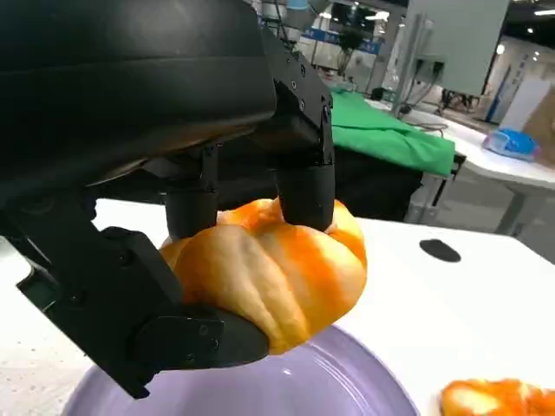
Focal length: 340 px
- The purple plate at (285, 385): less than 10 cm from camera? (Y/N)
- N
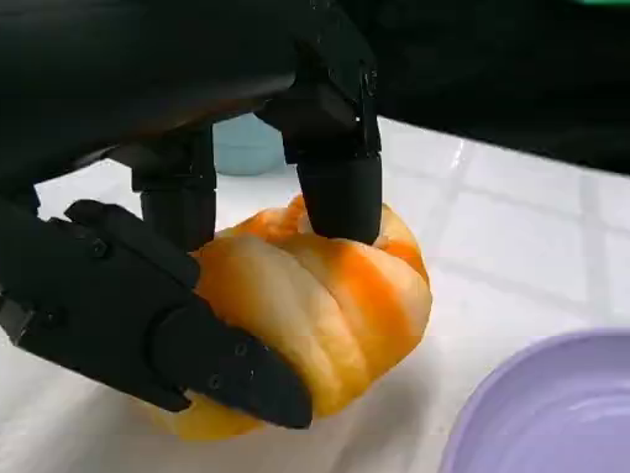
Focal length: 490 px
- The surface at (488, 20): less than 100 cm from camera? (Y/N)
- Y
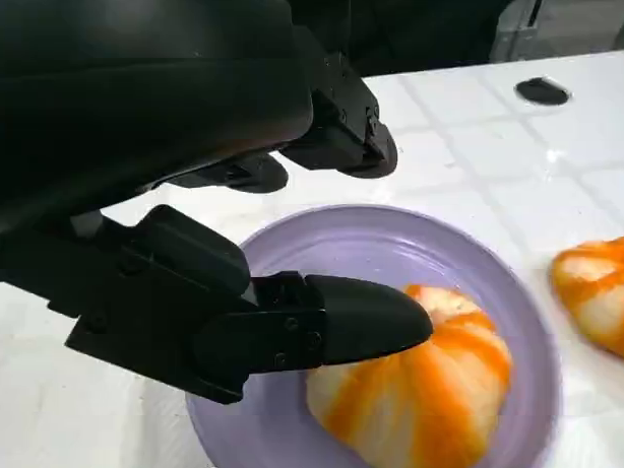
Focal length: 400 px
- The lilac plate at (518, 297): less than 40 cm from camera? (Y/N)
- Y
